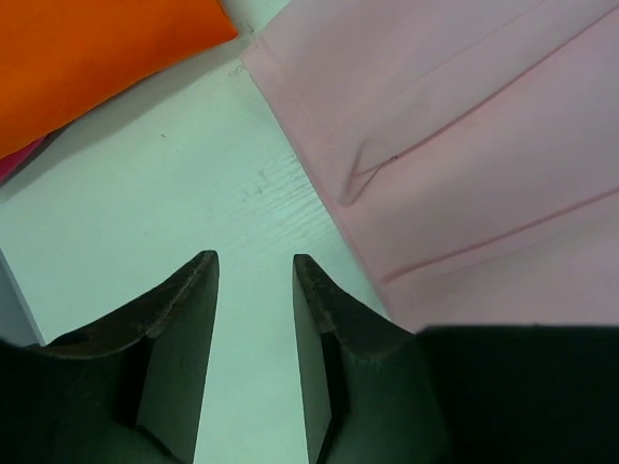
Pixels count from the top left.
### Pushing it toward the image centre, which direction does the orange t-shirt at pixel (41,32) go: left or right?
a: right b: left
a

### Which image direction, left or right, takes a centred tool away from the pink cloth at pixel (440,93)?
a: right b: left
b

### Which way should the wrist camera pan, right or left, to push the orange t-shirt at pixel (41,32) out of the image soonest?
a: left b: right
b

